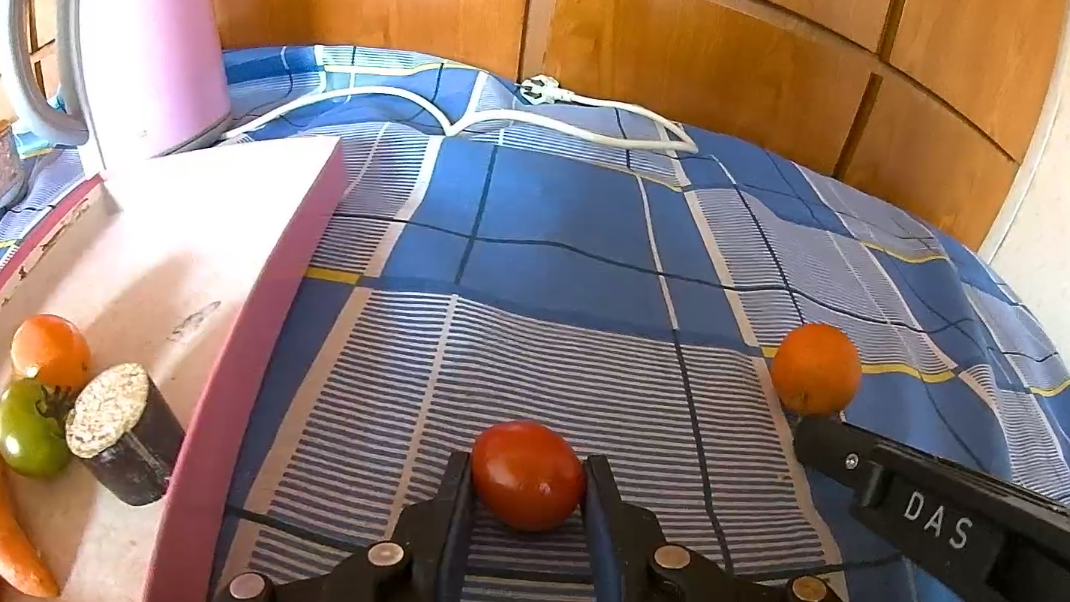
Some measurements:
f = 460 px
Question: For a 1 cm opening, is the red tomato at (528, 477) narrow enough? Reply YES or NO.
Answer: NO

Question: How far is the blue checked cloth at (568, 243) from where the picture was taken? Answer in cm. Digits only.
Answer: 22.5

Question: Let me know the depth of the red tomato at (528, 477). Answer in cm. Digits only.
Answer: 10.5

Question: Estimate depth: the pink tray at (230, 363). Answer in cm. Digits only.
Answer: 10.8

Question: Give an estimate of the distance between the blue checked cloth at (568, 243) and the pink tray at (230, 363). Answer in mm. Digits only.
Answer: 165

